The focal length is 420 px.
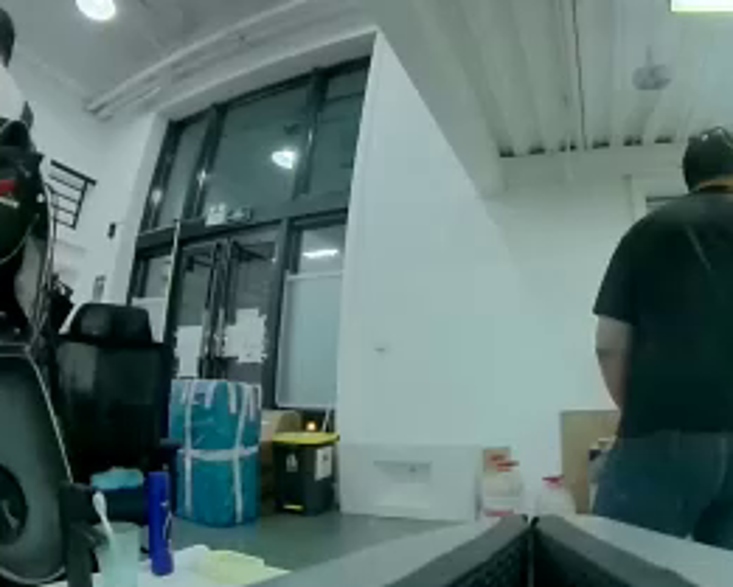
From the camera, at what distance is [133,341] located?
1787 mm

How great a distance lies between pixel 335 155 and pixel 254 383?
2.284 m

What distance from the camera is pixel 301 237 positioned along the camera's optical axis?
419.7cm

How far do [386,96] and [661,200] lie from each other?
251.7 centimetres

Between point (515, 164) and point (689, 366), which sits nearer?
point (689, 366)

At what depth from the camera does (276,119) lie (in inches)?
188.84

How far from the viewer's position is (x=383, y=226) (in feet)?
11.015

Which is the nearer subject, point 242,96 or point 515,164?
point 515,164

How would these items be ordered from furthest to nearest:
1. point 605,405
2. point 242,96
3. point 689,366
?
point 242,96
point 605,405
point 689,366

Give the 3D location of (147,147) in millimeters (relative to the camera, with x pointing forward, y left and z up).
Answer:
(5358, 2824, 1792)

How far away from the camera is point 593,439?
2200 millimetres

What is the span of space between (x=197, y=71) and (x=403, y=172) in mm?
3404

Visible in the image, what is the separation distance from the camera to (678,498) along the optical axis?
63.4 centimetres

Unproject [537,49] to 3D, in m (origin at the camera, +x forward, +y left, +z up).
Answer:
(1.878, -0.790, 1.279)

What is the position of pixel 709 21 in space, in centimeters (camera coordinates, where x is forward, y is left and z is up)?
(134.7, -147.7, 135.5)

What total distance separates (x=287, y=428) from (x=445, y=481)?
134.3 centimetres

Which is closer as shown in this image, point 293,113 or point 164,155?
point 293,113

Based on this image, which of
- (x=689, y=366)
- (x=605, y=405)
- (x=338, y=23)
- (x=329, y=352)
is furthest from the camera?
(x=338, y=23)

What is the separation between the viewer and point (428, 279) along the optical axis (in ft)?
10.037

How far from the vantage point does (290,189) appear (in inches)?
171.12

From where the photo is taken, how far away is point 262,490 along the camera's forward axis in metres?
2.947

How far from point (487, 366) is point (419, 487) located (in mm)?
925

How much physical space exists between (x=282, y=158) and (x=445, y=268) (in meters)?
2.452
